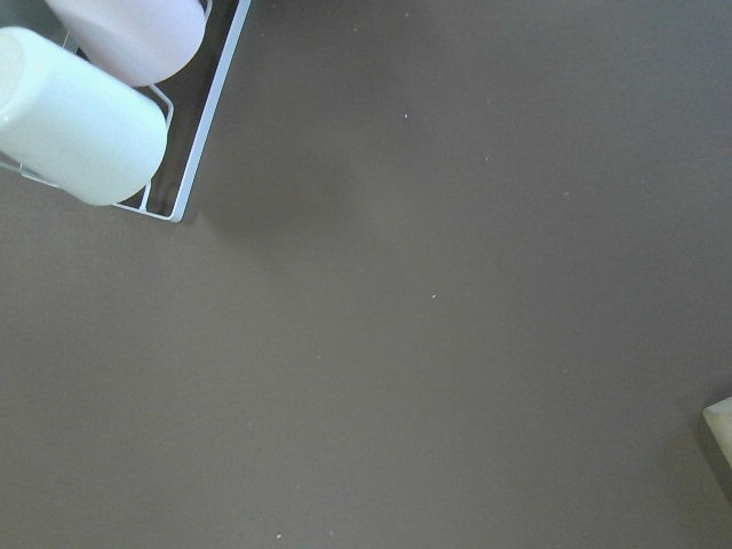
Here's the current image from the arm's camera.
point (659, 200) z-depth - 0.361 m
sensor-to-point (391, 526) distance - 0.366 m
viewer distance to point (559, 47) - 0.376 m
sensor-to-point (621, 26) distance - 0.372 m
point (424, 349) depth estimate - 0.372 m
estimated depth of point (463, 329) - 0.370 m
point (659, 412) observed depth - 0.351 m
